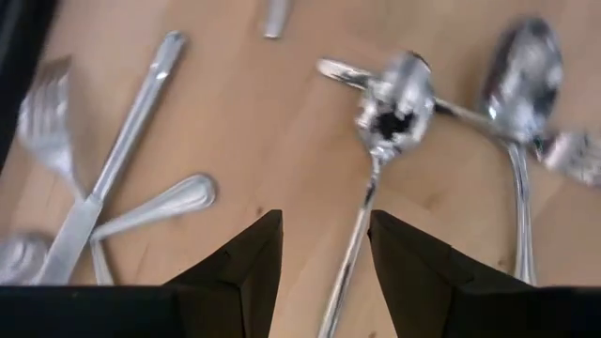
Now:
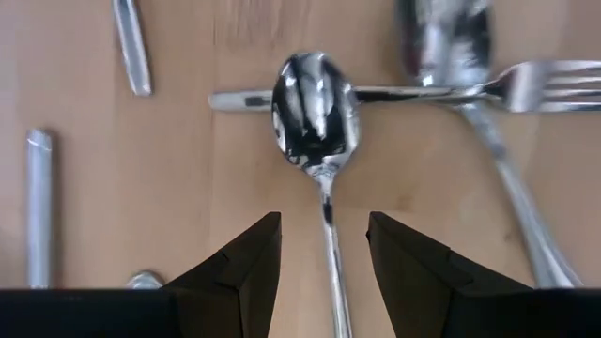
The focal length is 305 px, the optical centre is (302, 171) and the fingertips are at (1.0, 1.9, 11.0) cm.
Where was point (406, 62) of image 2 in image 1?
[482, 91]
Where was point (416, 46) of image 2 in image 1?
[496, 79]
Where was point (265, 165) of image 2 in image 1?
[336, 133]
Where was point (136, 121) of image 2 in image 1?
[255, 55]
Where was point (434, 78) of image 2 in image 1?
[498, 113]
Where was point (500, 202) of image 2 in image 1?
[506, 232]
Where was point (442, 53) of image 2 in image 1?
[513, 97]
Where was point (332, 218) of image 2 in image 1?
[370, 199]
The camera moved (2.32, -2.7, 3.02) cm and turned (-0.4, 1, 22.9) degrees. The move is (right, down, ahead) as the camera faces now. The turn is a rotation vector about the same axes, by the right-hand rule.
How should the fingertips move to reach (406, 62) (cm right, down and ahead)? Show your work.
Same point in image 1: (482, 91)
Lens distortion: small
Corrected for the turn = (482, 91) rotated by (0.4, -1, -22.9) degrees = (430, 27)
Shift in y = 27 - 62 = -35 px
Pixels from centre = 27 - 171 = -144 px
Depth = (focal length * move down - pixels from centre * move ahead) / shift = (305 * (-2.7) - (-144) * 3.02) / (-35) = (-823.5 - (-434.88)) / (-35) = -388.62 / (-35) = 11.1 cm
Right of the camera = (x - centre x) * depth / focal length = (406 - 302) * 11.1 / 305 = 3.8 cm
Down from the camera = (y - centre y) * depth / focal length = (62 - 171) * 11.1 / 305 = -4.0 cm
Offset = (right, down, depth) - fingertips = (3.8, -4.0, 11.1) - (1.0, 1.9, 11.0) = (2.8, -5.9, 0.1) cm
Between the fingers? no
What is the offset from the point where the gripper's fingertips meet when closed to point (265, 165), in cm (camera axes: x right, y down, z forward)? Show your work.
Same point in image 1: (336, 133)
Lens distortion: small
Corrected for the turn = (336, 133) rotated by (0.4, -1, -22.9) degrees = (313, 122)
Shift in x = 313 - 265 = 48 px
Pixels from centre = 313 - 302 = 11 px
Depth = (focal length * move right - pixels from centre * move ahead) / shift = (305 * 2.32 - 11 * 3.02) / 48 = (707.6 - 33.22) / 48 = 674.38 / 48 = 14.0 cm
Right of the camera = (x - centre x) * depth / focal length = (265 - 302) * 14.0 / 305 = -1.7 cm
Down from the camera = (y - centre y) * depth / focal length = (165 - 171) * 14.0 / 305 = -0.3 cm
Offset = (right, down, depth) - fingertips = (-1.7, -0.3, 14.0) - (1.0, 1.9, 11.0) = (-2.7, -2.2, 3.0) cm
Between the fingers? no
